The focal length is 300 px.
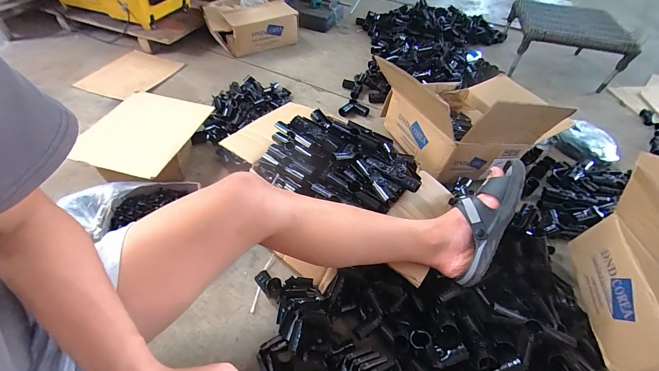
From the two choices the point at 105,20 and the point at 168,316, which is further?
the point at 105,20

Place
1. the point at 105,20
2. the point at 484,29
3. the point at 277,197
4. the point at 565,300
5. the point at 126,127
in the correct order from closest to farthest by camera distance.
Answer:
1. the point at 277,197
2. the point at 565,300
3. the point at 126,127
4. the point at 105,20
5. the point at 484,29

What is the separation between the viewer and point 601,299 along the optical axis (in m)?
0.617

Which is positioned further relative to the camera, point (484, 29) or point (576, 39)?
point (484, 29)

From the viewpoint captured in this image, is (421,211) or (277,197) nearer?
(277,197)

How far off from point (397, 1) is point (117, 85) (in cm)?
162.8

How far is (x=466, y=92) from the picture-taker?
1.020m

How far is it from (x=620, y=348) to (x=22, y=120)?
91.4 cm

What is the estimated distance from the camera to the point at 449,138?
29.12 inches

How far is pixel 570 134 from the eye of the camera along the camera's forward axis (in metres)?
0.995

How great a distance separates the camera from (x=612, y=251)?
0.628 m

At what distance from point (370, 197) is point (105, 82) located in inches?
47.51

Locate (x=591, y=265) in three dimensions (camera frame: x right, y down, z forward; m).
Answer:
(0.578, 0.177, 0.660)

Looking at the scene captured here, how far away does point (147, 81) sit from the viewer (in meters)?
1.118

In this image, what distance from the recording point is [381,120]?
103.8 centimetres

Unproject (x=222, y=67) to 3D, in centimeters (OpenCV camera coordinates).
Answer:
(-45.8, -50.7, 128.4)

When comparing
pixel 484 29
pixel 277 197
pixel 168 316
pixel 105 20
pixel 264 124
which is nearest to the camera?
pixel 168 316

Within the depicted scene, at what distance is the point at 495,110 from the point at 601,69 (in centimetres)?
108.7

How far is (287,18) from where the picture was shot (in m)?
1.332

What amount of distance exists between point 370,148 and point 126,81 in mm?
1050

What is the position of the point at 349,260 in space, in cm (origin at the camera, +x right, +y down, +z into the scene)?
(3.6, 13.2, 52.8)

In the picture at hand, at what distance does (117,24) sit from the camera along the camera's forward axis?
130.2cm

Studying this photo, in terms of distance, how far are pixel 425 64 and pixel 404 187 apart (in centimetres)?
64.9
